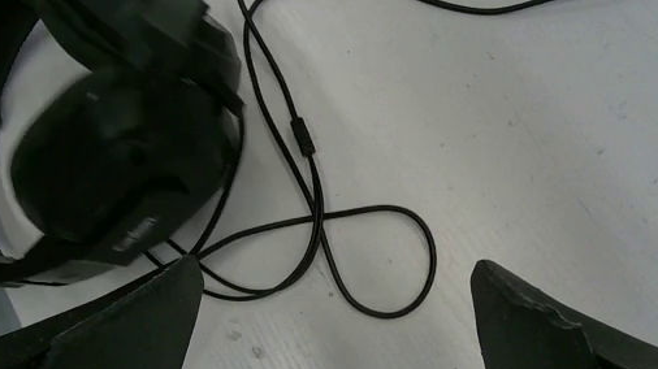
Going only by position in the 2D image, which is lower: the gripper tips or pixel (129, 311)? pixel (129, 311)
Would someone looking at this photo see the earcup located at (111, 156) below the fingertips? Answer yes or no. no
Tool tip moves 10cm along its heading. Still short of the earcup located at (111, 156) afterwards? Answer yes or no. no
